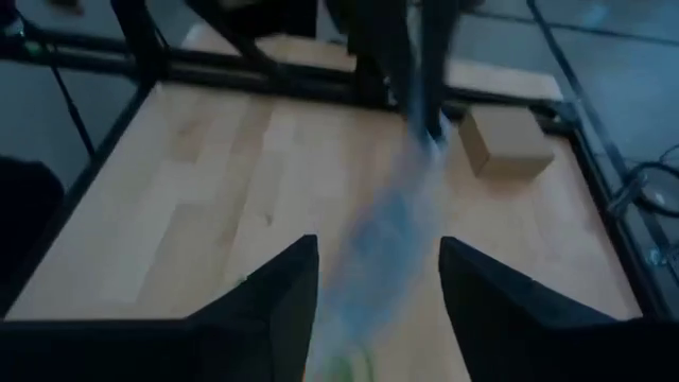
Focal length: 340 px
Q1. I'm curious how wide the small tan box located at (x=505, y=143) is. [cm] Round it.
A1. 12 centimeters

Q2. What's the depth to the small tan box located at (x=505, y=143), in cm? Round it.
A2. 51 centimeters

